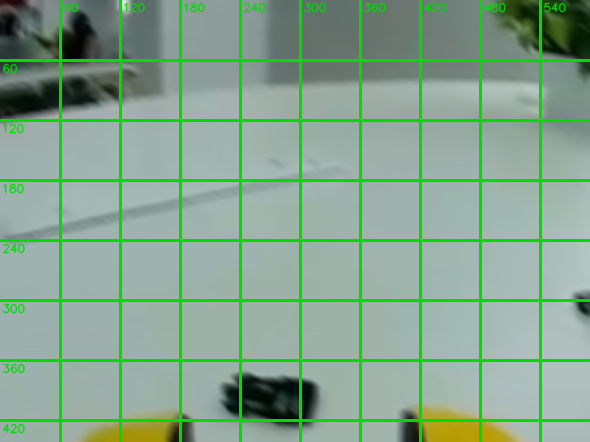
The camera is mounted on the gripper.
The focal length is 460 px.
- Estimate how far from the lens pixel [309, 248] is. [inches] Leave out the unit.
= 10.3
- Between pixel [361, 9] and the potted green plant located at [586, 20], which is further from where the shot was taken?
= pixel [361, 9]
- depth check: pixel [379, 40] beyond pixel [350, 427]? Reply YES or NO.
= YES.
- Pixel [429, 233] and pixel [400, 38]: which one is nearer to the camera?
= pixel [429, 233]
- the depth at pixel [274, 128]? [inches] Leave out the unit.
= 21.4
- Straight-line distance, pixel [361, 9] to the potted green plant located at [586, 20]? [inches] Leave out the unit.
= 95.8
